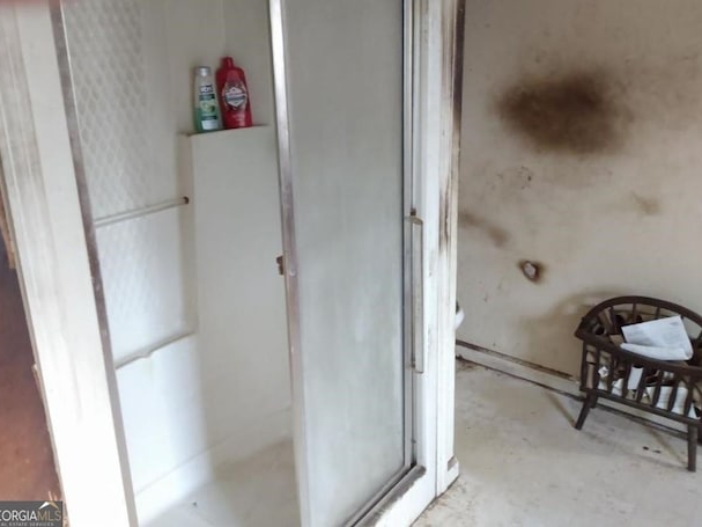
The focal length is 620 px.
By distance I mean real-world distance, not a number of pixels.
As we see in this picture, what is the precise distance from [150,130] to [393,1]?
78 centimetres

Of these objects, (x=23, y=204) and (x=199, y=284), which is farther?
(x=199, y=284)

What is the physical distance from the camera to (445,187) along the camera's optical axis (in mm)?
1717

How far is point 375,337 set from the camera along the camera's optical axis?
1666 mm

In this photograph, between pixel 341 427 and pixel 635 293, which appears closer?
pixel 341 427

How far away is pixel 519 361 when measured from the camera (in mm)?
2734

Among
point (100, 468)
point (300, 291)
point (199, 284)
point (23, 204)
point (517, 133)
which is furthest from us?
point (517, 133)

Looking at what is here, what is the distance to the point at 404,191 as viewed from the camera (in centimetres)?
166

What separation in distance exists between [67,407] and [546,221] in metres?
1.99

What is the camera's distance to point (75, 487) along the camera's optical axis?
3.17 ft

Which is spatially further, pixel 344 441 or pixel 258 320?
pixel 258 320

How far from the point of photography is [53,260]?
2.85ft

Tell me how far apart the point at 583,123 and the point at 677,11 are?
1.48 feet

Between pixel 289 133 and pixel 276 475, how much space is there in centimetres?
134

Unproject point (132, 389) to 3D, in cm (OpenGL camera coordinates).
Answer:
(-64, -37, -185)

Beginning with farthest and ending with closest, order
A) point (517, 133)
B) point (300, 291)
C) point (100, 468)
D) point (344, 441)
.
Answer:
1. point (517, 133)
2. point (344, 441)
3. point (300, 291)
4. point (100, 468)

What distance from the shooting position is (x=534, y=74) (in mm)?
2337

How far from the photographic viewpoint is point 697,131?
204cm

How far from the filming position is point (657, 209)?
2.19m

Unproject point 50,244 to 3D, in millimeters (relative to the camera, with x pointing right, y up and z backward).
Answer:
(-412, 25, -860)

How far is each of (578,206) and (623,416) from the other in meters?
0.84

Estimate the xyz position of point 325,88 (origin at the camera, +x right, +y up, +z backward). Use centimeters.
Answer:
(-5, 37, -132)

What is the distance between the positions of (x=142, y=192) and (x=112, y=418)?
95 cm
